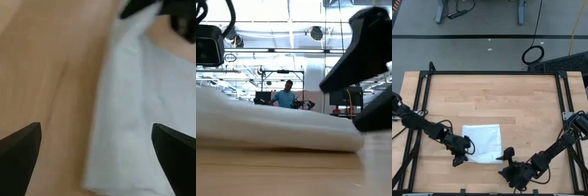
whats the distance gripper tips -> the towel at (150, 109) Approx. 12.6 cm.
